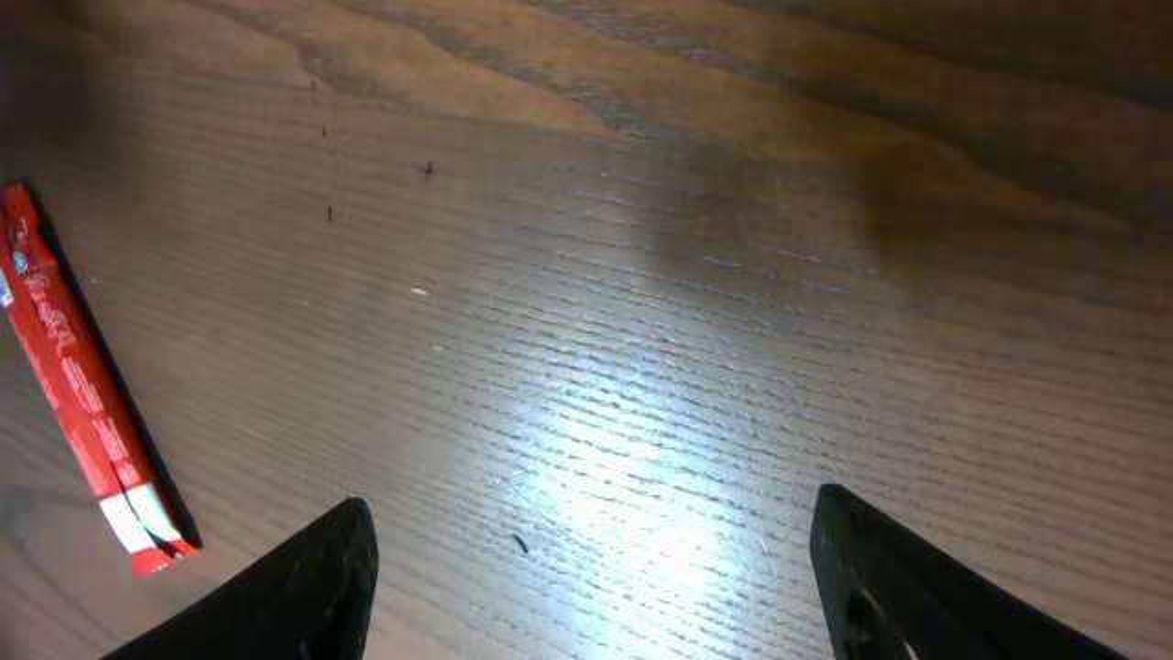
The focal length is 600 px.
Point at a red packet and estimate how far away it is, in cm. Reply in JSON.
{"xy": [79, 385], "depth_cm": 22.5}
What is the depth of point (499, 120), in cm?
15.8
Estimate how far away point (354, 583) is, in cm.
8.8
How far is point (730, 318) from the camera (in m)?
0.150
